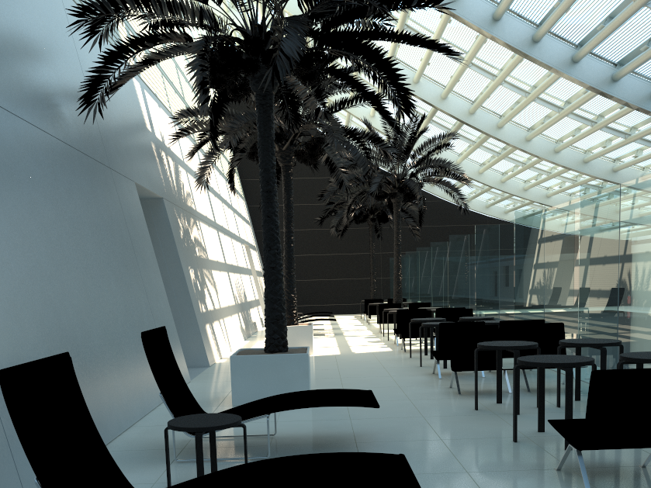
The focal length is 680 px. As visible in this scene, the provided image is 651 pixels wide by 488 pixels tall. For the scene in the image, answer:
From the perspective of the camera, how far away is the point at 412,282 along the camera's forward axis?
25578 millimetres

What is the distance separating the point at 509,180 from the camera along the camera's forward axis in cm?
2745

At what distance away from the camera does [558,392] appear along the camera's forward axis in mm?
7690

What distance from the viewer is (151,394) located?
8470 mm

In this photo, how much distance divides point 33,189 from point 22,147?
0.41 meters

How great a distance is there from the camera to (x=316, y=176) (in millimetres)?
34035

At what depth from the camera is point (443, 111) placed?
21.5 meters

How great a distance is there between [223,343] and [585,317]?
8761 millimetres

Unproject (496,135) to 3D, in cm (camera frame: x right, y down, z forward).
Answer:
(519, -323, 2139)

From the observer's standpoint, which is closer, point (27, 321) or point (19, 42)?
point (27, 321)

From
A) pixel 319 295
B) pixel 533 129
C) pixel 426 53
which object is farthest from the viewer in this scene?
pixel 319 295

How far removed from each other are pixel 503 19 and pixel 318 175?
19.2 m

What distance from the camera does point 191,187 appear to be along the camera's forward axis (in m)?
17.0

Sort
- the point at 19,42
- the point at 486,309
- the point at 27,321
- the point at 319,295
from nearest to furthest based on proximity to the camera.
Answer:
1. the point at 27,321
2. the point at 19,42
3. the point at 486,309
4. the point at 319,295

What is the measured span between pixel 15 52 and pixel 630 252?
7.22 metres

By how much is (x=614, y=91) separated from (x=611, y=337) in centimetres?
848

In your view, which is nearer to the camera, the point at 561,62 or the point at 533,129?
the point at 561,62

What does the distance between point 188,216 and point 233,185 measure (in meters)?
1.64

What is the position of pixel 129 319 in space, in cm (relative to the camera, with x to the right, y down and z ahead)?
(-247, 94, 850)

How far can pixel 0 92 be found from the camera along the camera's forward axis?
262 inches

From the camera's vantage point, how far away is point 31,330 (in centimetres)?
563

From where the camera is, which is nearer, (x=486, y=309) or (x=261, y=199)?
(x=261, y=199)

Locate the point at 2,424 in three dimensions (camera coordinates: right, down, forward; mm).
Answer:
(-2286, 1268, 4670)
